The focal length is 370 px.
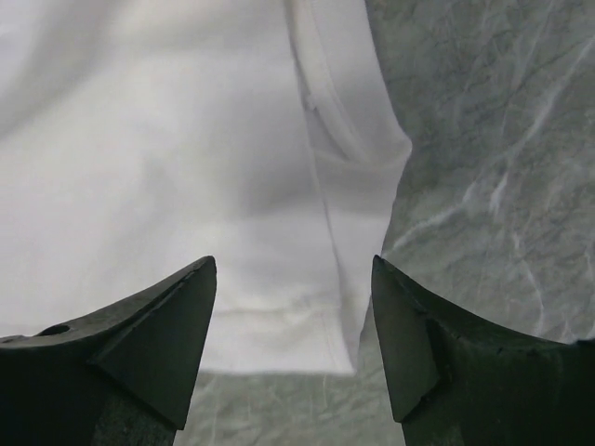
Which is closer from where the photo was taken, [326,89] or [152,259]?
[326,89]

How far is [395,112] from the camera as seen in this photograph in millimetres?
162

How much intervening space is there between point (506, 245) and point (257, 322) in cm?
14.5

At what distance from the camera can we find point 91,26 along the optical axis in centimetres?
13.6

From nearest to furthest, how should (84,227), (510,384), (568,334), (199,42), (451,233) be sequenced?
(510,384), (199,42), (84,227), (451,233), (568,334)

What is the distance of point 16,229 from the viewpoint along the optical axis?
0.548ft

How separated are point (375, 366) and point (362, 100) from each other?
16.3 centimetres

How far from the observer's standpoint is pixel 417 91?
0.521 feet

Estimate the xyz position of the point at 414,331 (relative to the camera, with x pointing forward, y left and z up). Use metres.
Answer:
(0.088, -0.026, -0.027)

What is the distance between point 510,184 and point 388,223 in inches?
2.56

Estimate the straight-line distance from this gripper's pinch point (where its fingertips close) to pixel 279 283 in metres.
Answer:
0.05

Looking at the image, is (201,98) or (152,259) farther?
(152,259)

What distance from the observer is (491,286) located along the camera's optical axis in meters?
0.21

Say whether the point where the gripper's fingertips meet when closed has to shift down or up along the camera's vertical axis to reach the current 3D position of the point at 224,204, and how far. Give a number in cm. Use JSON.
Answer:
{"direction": "up", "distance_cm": 2.6}

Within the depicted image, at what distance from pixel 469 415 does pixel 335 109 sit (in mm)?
127

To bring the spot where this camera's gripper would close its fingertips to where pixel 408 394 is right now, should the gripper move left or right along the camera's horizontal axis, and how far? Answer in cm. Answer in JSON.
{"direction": "right", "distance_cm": 3.2}

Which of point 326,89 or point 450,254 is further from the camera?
point 450,254

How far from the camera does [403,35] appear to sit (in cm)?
14.8

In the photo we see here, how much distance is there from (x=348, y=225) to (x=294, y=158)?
44 millimetres

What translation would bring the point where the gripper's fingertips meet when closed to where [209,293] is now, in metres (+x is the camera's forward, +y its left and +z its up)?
(-0.009, 0.031, -0.009)

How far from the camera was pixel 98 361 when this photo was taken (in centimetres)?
6.6

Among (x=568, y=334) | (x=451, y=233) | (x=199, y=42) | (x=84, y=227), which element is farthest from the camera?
(x=568, y=334)

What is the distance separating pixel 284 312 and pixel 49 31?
0.16 m

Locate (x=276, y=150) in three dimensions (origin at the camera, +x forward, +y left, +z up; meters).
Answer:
(0.164, 0.013, 0.031)

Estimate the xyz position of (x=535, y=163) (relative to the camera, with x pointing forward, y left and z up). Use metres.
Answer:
(0.180, -0.115, 0.028)

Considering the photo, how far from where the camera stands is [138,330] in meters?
0.08

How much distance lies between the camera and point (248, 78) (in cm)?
15.0
